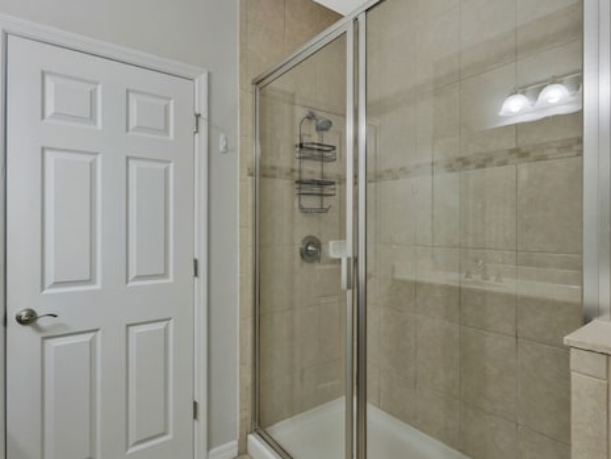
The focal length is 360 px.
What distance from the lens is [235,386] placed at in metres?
2.00

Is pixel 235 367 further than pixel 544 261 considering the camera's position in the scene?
Yes

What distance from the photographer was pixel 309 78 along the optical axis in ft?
5.93

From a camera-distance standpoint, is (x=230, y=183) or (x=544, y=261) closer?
(x=544, y=261)

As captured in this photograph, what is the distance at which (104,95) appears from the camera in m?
1.57

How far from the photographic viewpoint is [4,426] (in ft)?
4.39

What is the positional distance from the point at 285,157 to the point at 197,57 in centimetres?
70

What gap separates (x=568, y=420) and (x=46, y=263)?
212 centimetres

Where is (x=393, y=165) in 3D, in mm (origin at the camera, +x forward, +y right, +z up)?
(1621, 384, 284)

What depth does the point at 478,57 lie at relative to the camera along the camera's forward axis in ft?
4.91

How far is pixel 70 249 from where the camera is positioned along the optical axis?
1.49 meters

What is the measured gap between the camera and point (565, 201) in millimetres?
1224

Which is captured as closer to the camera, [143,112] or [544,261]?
[544,261]

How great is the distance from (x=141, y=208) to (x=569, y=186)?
1.70m

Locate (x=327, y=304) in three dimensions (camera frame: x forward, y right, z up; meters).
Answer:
(1.70, 0.10, -0.36)

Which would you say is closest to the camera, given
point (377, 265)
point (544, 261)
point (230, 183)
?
point (544, 261)

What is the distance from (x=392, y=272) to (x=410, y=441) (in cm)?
84

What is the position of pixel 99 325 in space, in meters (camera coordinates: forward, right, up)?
(1.56, -0.94, -0.44)

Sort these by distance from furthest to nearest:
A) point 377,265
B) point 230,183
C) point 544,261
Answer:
point 230,183 → point 377,265 → point 544,261

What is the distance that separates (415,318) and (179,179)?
1382 mm

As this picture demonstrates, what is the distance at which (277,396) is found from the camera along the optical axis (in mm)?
1971

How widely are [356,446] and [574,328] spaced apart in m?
0.92

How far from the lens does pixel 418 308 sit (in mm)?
1808
